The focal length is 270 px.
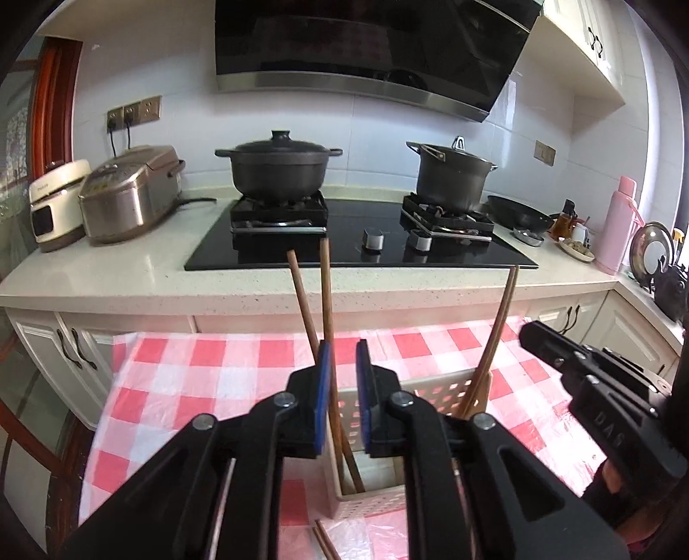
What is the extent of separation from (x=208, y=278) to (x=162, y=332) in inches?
5.71

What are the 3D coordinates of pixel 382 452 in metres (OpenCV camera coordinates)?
(0.010, 0.045, 0.061)

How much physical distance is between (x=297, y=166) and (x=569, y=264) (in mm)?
864

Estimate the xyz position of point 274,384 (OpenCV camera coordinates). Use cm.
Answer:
(-9.6, 14.2, 34.6)

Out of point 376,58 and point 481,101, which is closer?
point 376,58

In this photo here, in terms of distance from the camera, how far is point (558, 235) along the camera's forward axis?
82.5 centimetres

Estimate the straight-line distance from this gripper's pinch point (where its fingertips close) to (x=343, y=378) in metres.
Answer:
0.26

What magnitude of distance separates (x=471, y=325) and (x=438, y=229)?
0.26 metres

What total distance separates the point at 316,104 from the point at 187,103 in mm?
448

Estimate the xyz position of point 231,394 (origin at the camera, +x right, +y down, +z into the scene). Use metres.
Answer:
(-0.153, 0.152, 0.320)

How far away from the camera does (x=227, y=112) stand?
682 millimetres

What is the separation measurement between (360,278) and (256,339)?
19.9 centimetres

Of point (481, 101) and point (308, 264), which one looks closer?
point (308, 264)

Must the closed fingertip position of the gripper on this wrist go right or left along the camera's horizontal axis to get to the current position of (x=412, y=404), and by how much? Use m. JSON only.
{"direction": "right", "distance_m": 0.020}

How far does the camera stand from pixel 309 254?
0.48 metres

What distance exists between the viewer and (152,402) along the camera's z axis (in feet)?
0.91

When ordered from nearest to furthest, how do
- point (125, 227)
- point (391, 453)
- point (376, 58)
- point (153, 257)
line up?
1. point (391, 453)
2. point (153, 257)
3. point (125, 227)
4. point (376, 58)

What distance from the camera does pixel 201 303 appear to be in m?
0.36

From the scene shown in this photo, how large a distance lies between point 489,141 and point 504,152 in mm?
99

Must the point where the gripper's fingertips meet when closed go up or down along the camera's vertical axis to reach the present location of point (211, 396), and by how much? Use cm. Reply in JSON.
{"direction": "down", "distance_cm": 12.1}

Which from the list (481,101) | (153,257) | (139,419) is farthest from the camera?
(481,101)

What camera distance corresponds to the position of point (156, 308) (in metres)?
0.34

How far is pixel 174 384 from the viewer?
0.31m

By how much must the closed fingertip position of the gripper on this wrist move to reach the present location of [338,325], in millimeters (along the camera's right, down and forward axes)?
(-8, 35, 310)

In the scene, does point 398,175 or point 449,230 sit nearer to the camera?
point 449,230

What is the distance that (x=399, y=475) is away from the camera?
0.771ft

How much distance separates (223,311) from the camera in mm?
370
